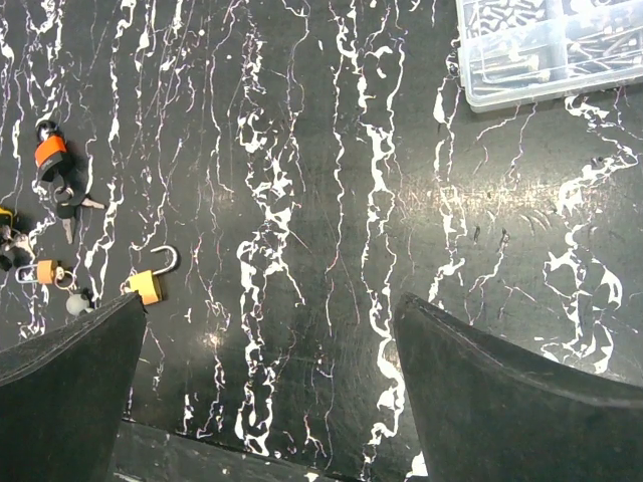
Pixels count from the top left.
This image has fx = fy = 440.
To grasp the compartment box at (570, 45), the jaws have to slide right.
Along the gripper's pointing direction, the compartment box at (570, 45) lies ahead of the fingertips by 23.3 centimeters.
